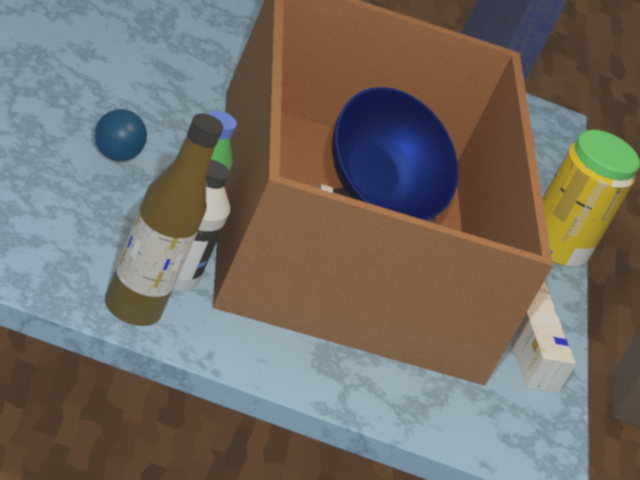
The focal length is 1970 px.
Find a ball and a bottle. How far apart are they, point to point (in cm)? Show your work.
Ball: pixel (120, 135), depth ~ 208.1 cm
Bottle: pixel (164, 229), depth ~ 185.1 cm
Difference in the image plane ~ 12.0 cm
Depth difference = 208.1 - 185.1 = 23.0 cm
Straight-line distance = sqrt(difference in the image plane**2 + depth difference**2) = sqrt(12.0**2 + 23.0**2) = 25.9 cm
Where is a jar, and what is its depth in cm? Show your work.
Location: (587, 195)
Edge pixels: (552, 181), (613, 216)
Apparent span = sqrt((613 - 552)**2 + (216 - 181)**2) = 70 px
Real span ~ 7.9 cm
Distance from the camera = focal length * real span / apparent span = 1970 * 7.9 / 70 = 222.3 cm
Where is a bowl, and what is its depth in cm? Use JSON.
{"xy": [394, 153], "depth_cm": 217.5}
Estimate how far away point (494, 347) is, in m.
2.019
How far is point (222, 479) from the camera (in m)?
3.026
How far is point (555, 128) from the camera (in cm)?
252.1
